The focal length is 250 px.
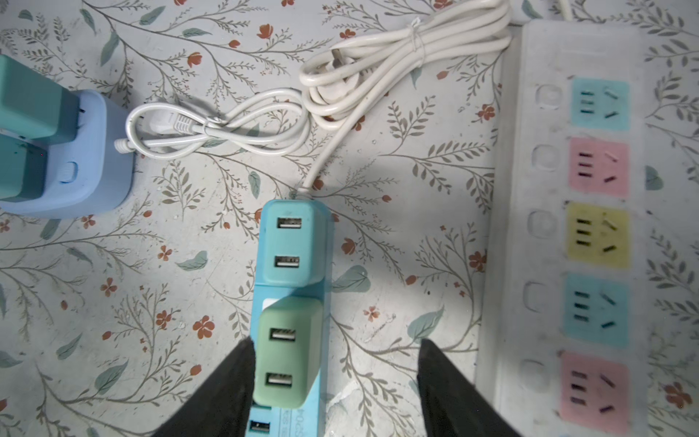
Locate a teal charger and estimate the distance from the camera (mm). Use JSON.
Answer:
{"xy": [289, 242], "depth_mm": 122}

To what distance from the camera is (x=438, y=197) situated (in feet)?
0.635

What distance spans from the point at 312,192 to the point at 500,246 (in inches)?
5.57

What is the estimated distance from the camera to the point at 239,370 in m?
0.074

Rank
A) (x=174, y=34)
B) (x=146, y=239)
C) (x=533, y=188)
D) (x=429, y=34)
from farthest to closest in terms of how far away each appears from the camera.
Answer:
1. (x=174, y=34)
2. (x=146, y=239)
3. (x=429, y=34)
4. (x=533, y=188)

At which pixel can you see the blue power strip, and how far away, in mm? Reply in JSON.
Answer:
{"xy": [299, 420], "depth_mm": 149}

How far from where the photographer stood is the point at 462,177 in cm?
19.4

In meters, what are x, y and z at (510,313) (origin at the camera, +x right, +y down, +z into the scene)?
(0.105, 0.057, 0.147)

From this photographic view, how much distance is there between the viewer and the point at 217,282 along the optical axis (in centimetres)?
20.0

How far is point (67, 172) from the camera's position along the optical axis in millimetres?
196

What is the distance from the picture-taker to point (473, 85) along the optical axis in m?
0.207

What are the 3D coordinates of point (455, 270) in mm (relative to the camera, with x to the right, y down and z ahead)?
(89, 40, 183)

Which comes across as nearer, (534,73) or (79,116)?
(534,73)

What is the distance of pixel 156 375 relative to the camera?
0.192 meters

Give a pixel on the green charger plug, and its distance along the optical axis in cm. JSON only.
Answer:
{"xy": [288, 351], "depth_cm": 11.3}

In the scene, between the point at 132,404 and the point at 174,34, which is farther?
the point at 174,34

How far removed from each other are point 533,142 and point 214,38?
0.291 meters

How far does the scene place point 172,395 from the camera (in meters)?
0.188

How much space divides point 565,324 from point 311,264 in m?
0.153

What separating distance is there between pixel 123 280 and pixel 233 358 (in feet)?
0.649
